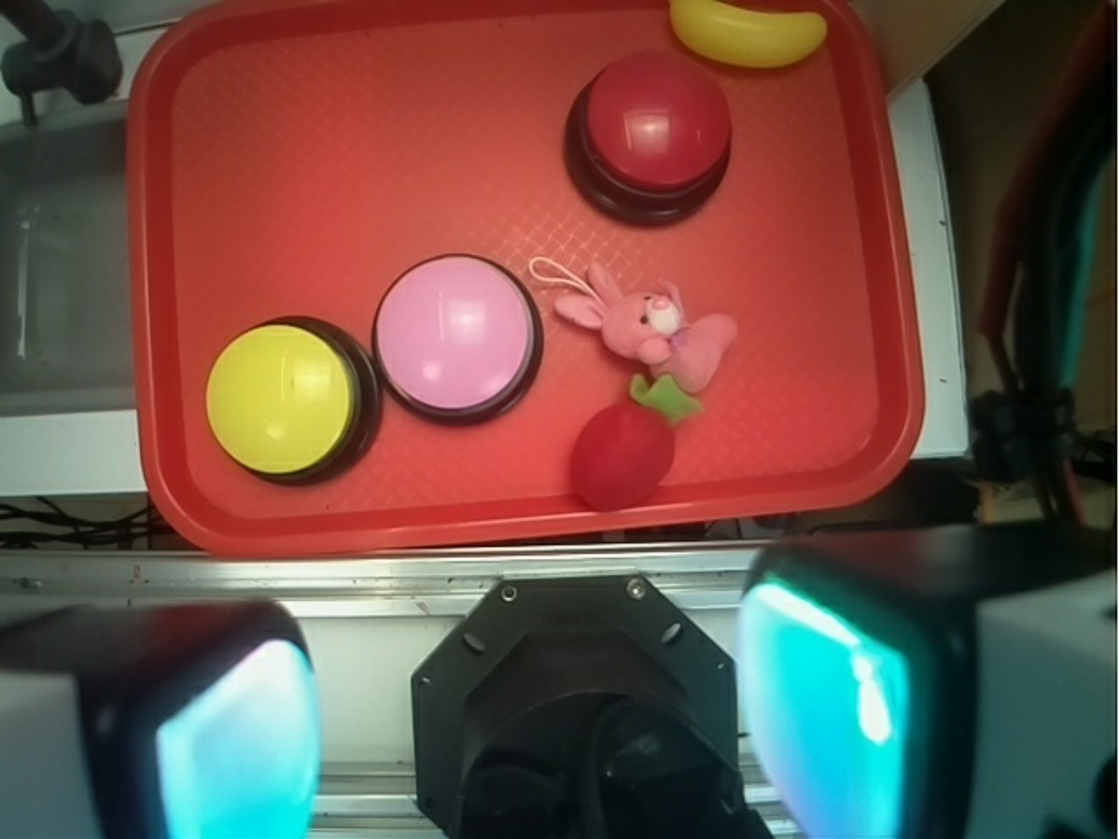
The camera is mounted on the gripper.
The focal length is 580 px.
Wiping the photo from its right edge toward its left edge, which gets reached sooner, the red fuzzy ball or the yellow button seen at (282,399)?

The red fuzzy ball

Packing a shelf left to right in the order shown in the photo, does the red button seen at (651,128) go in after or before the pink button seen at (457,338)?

After

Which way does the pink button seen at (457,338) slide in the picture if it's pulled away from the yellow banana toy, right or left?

Left

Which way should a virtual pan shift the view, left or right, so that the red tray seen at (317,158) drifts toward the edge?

Right

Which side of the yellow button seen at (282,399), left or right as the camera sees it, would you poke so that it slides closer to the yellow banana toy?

Left

